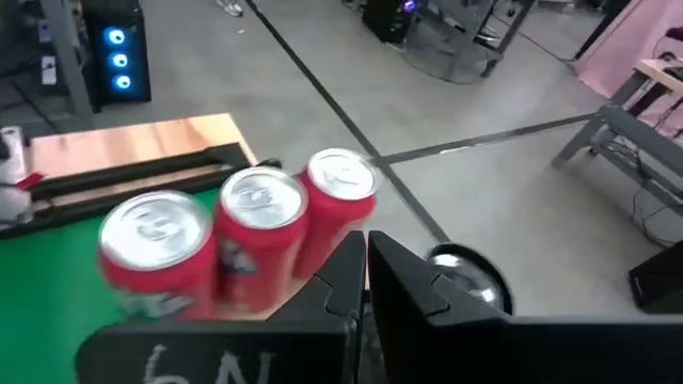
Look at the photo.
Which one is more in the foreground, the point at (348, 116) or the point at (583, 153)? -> the point at (348, 116)
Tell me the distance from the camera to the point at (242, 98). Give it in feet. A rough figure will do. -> approximately 7 feet
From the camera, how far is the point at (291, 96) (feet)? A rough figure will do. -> approximately 7 feet
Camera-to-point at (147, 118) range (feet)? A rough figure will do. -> approximately 6 feet
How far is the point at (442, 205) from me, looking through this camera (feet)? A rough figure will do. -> approximately 6 feet
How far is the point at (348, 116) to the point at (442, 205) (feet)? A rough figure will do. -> approximately 3 feet
